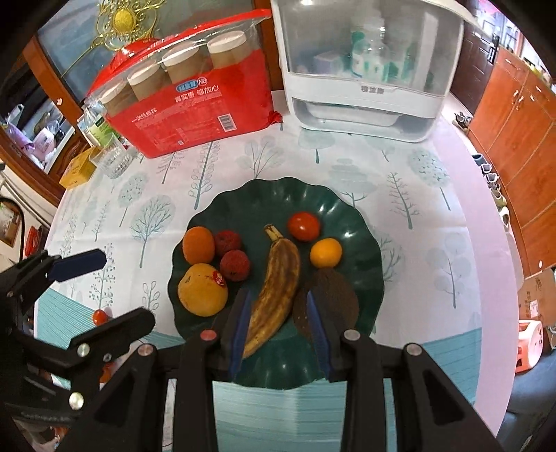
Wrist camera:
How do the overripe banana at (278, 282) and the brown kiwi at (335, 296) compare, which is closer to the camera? brown kiwi
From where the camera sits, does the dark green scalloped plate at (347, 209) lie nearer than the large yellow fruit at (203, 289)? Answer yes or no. no
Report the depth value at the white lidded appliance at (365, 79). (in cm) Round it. 20
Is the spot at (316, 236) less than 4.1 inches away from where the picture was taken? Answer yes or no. no
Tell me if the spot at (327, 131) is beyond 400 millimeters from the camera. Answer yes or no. no
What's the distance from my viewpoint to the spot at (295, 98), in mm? 261
